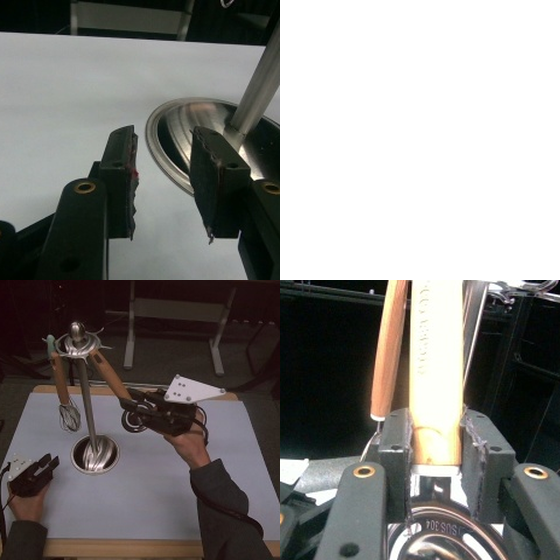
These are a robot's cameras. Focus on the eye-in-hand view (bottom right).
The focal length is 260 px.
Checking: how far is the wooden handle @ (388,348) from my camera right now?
19.9 cm or so.
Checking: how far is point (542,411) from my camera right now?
137.6 cm or so.
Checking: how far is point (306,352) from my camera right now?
108.1 cm or so.
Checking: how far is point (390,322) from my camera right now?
19.2 cm or so.
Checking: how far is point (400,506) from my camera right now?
7.9 cm or so.
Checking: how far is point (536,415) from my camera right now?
140.6 cm or so.
